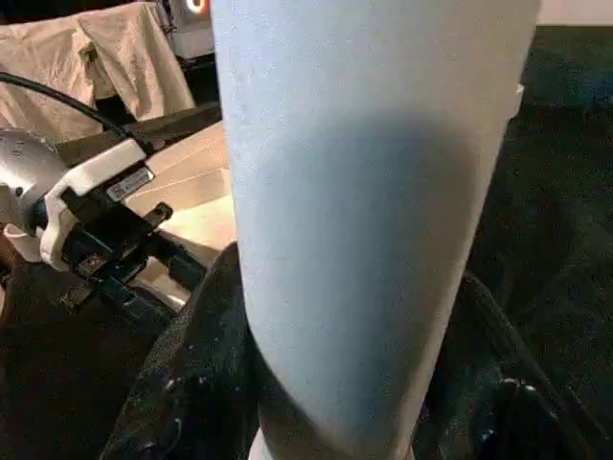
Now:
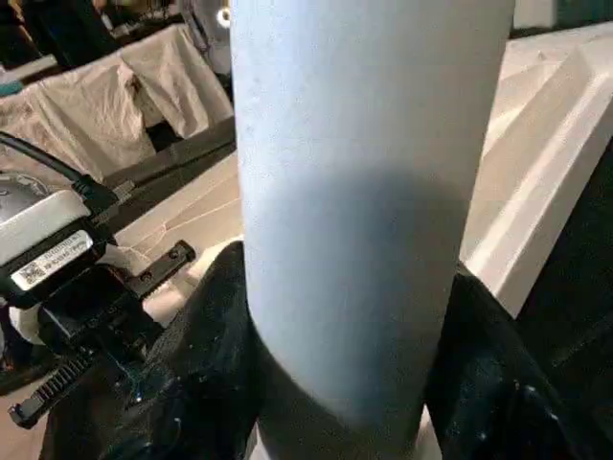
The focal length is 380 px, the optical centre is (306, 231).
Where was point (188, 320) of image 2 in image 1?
on the gripper
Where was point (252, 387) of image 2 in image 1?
on the gripper
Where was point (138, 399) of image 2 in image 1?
on the gripper
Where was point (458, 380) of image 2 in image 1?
on the gripper
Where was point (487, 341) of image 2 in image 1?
on the gripper
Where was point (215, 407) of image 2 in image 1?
on the gripper
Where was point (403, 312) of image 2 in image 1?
on the gripper
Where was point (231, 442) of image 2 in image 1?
on the gripper
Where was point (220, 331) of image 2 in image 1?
on the gripper
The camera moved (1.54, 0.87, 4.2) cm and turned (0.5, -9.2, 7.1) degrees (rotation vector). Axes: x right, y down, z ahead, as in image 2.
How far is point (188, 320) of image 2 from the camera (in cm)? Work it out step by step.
Same point in image 1: it moves with the camera, so can't triangulate
Depth ≈ 7.1 cm
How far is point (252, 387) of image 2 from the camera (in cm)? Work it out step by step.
Same point in image 1: it moves with the camera, so can't triangulate
Depth ≈ 7.5 cm
